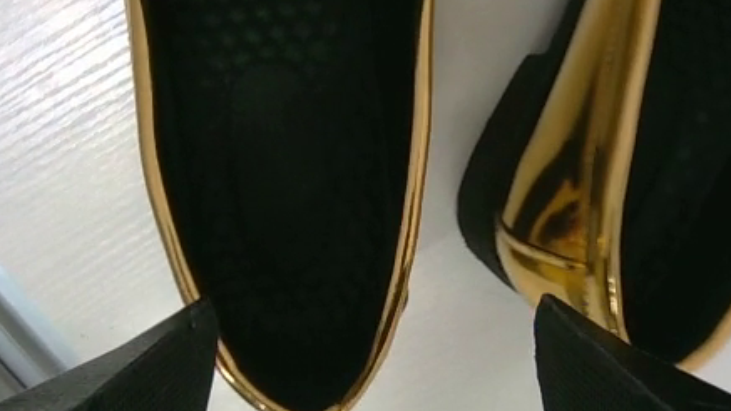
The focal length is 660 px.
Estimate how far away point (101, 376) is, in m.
0.099
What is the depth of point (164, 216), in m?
0.148
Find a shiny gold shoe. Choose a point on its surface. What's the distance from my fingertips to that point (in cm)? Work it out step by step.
Where the fingertips would meet: at (370, 310), depth ≈ 14.9 cm
Shiny gold shoe: at (306, 141), depth ≈ 20.2 cm
Forward = object depth − fingertip depth = 20.2 − 14.9 = 5.3 cm
Right of the fingertips ≈ -2.0 cm
Down from the fingertips ≈ -4.6 cm
Distance = √(forward² + right² + down²) = √(5.3² + (-2.0)² + (-4.6)²) = 7.3 cm
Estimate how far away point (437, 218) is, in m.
0.253
